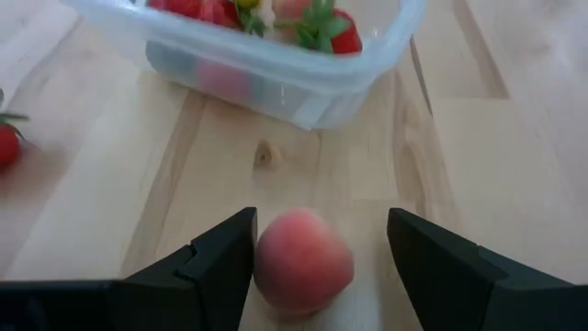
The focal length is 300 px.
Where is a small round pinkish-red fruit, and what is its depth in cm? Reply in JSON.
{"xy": [303, 274], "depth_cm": 8.9}
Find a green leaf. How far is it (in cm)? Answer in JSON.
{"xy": [335, 27], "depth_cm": 15.0}
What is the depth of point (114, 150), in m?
0.147
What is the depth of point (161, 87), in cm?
17.2
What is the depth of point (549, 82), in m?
0.171
